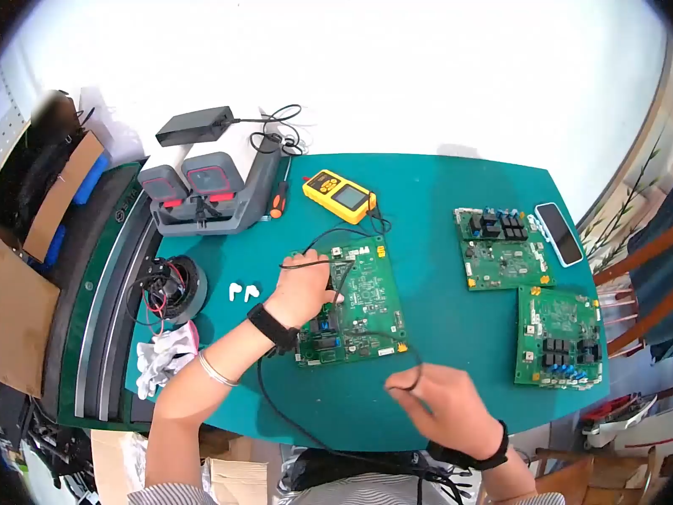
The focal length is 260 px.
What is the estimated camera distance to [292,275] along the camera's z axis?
32.1cm

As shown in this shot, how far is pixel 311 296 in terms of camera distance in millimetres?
310

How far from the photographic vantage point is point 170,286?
14.99 inches

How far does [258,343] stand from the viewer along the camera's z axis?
26.3cm

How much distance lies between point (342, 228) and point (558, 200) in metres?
0.545

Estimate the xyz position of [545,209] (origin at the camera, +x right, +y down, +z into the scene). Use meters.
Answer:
(0.544, -0.114, 0.505)

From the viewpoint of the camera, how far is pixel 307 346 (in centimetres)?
36.7

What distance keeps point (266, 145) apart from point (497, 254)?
20.10 inches

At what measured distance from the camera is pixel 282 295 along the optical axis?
0.290m

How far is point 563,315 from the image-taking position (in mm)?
311

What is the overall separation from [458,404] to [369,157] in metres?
0.520

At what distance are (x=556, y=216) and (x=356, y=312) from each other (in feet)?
1.973

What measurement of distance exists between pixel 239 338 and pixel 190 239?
0.352 meters

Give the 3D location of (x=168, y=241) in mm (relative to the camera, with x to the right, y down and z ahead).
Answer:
(-398, -28, 516)

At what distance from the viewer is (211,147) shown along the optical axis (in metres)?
0.388

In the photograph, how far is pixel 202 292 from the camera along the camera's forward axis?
415 mm

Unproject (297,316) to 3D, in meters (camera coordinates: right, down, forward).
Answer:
(-0.044, 0.072, 0.284)

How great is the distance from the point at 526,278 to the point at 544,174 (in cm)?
35.1
